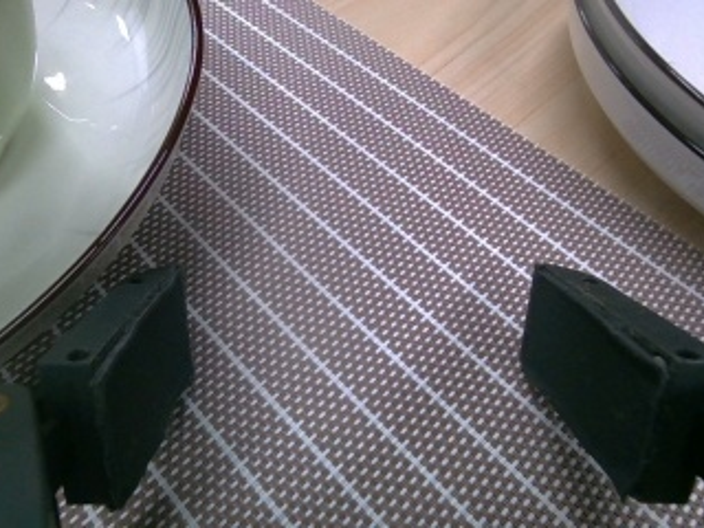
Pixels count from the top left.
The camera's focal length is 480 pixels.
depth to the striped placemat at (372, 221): 4.9 inches
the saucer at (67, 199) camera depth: 4.4 inches
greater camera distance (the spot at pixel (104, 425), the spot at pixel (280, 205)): the spot at pixel (280, 205)
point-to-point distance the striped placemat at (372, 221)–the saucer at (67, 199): 3.0 inches
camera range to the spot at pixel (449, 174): 5.2 inches
